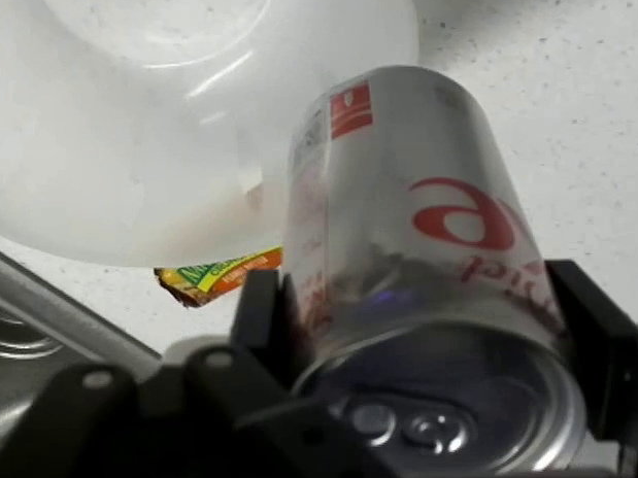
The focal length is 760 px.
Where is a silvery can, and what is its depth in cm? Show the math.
Location: (408, 192)
Edge pixels: (295, 311), (537, 250)
Size in pixels = sqrt((537 - 295)**2 + (311 - 250)**2) = 250 px
Real size ~ 4.9 cm
Distance = focal length * real size / size in pixels = 760 * 4.9 / 250 = 14.9 cm
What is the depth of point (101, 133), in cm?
35.8
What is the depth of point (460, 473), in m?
0.139
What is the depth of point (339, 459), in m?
0.093
